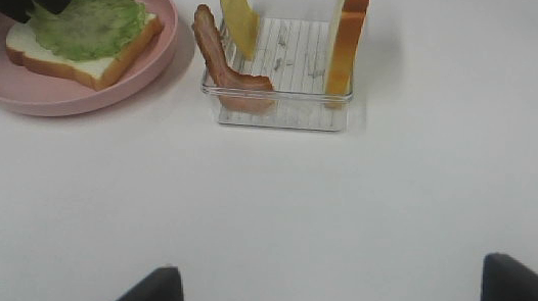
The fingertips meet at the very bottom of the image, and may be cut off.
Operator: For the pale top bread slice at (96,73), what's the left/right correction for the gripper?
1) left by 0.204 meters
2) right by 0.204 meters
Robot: 1
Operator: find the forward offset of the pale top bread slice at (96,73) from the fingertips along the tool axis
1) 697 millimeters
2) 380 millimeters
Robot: 2
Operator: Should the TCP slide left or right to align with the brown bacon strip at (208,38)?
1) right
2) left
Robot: 2
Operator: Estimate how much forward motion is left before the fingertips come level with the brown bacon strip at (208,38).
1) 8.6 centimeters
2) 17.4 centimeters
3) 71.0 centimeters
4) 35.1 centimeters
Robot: 4
